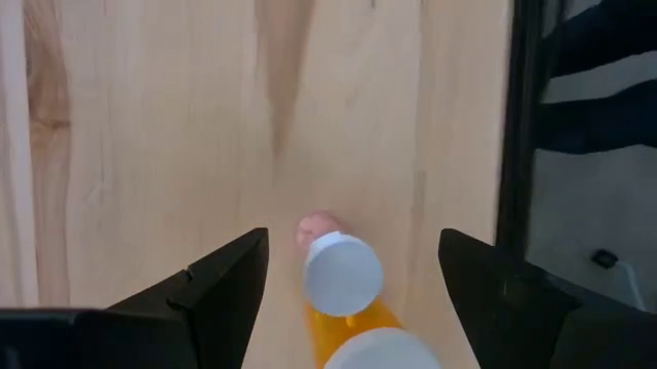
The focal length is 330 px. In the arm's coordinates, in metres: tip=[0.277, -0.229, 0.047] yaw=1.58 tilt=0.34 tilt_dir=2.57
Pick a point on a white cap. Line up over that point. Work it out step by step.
White cap: pixel (342, 276)
Spot straight below the gripper: (326, 215)
Gap right in the image ≈ -0.009 m, ignoring height (the point only appears right of the landing spot because of the viewpoint)
Gap up in the image ≈ -0.007 m
Image right, in the arm's axes = (cos(yaw), sin(yaw)) = (cos(1.58), sin(1.58)) = (-0.009, 1.000)
Image up, in the arm's axes = (-sin(yaw), cos(yaw)) = (-1.000, -0.009)
Move = gap right · image right + gap up · image up = -0.009 · (-0.009, 1.000) + (-0.007) · (-1.000, -0.009) = (0.007, -0.009) m
Target = tip + move = (0.277, -0.229) + (0.007, -0.009) = (0.284, -0.238) m
Distance to move = √(0.007² + (-0.009)²) = 0.011 m
Lined up before moving (within 0.02 m)? 0.011 < 0.02, so yes
